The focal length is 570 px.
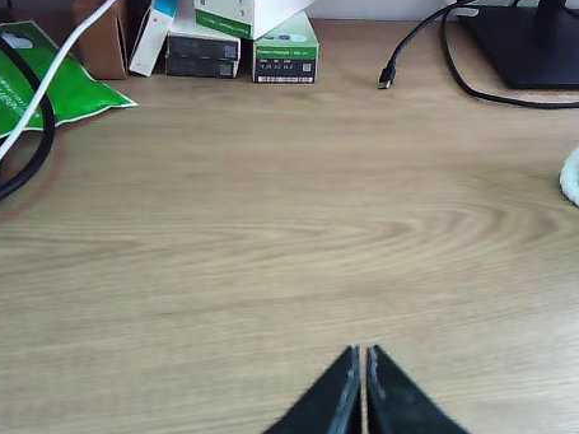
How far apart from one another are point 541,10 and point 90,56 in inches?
17.54

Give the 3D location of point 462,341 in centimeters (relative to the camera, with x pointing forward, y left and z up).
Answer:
(28.8, -8.9, -6.4)

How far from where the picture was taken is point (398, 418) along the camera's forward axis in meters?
0.093

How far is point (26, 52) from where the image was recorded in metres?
0.454

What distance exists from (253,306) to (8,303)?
12.3 centimetres

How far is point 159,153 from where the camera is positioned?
0.410 m

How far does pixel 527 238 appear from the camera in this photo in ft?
1.154

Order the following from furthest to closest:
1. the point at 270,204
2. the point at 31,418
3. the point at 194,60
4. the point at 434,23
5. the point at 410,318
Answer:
the point at 434,23 → the point at 194,60 → the point at 270,204 → the point at 410,318 → the point at 31,418

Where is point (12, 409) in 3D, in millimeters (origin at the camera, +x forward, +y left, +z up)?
(260, 120, -84)

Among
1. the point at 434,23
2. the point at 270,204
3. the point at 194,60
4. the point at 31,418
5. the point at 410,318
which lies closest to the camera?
the point at 31,418

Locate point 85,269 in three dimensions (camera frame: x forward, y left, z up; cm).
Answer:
(32.5, 11.0, -2.9)

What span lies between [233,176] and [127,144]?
0.083 meters

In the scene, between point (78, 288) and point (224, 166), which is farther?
point (224, 166)

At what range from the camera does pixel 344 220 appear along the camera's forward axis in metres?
0.358

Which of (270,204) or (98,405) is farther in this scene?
(270,204)

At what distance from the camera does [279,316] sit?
298 millimetres

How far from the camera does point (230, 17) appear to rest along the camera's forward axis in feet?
1.512

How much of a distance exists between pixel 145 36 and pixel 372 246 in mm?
252

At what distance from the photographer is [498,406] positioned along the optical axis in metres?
0.259

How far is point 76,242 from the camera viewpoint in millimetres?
342

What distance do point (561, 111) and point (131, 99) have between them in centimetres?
34.9

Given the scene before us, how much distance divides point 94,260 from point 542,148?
1.068 ft

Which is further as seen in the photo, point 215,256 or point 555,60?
point 555,60
